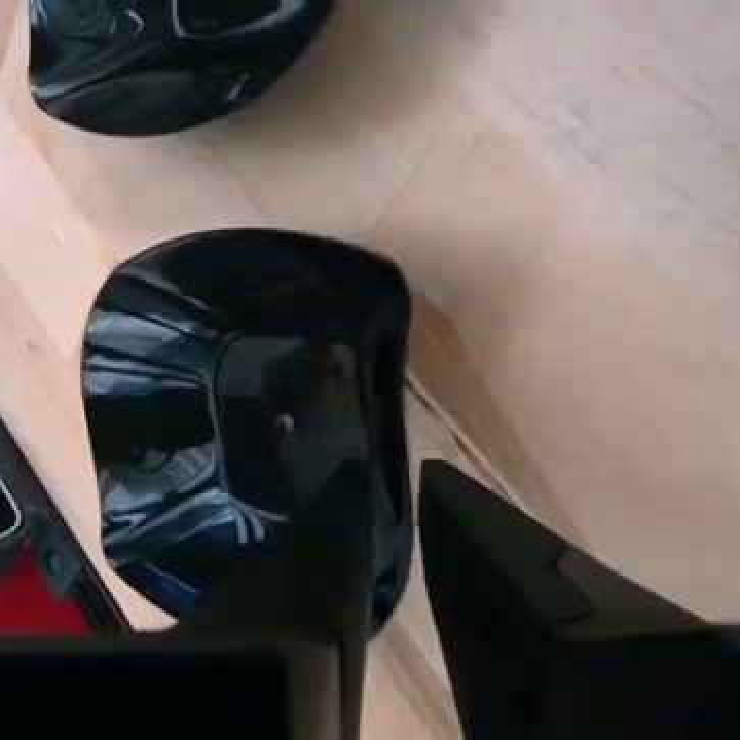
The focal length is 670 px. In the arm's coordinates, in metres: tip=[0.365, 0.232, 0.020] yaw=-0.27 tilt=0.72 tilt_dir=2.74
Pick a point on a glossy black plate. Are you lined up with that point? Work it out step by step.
Glossy black plate: at (225, 412)
Where the gripper would land if lowered vertically: (472, 445)
Offset right in the picture ≈ -0.035 m
Offset up in the picture ≈ 0.007 m
Picture right, in the arm's axes = (cos(yaw), sin(yaw)) = (cos(-0.27), sin(-0.27)) = (0.964, -0.267)
Picture up, in the arm's axes = (-sin(yaw), cos(yaw)) = (0.267, 0.964)
Move = offset right · picture right + offset up · picture up = -0.035 · (0.964, -0.267) + 0.007 · (0.267, 0.964) = (-0.032, 0.016) m
Target = tip + move = (0.365, 0.232) + (-0.032, 0.016) = (0.333, 0.248) m
Distance to move = √((-0.032)² + 0.016²) = 0.036 m
Lined up (within 0.02 m)? 0.036 ≥ 0.02, so no
